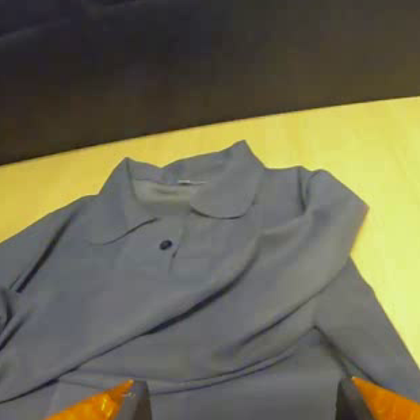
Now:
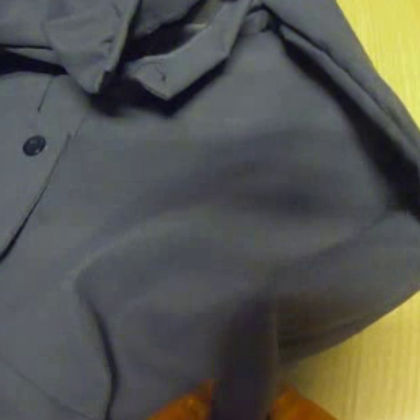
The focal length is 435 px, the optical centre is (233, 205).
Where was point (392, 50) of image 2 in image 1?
out of view
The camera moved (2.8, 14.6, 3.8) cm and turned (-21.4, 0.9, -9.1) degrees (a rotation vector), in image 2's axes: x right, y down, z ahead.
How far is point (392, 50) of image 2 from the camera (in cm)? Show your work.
Match in image 1: out of view, so can't triangulate
Depth ≈ 26.6 cm
